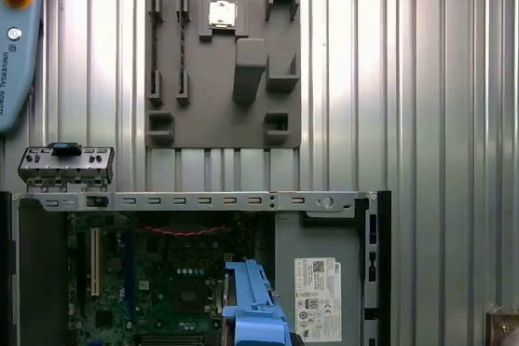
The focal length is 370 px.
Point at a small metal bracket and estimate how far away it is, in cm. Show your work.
Position in the image: (66, 162)
Edges: (18, 167), (112, 167)
Apparent size = 112 − 18 = 94 px
Physical size ≈ 9.3 cm
Distance from the camera = focal length × physical size ÷ apparent size = 370 × 9.3 ÷ 94 = 36.6 cm
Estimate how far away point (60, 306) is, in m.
0.445
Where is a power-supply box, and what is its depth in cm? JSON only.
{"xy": [319, 292], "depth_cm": 33.9}
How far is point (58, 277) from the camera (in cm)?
44.2
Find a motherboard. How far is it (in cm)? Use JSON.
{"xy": [163, 296], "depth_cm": 47.8}
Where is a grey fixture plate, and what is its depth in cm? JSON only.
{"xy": [225, 67], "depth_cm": 48.9}
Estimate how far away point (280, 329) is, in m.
0.123
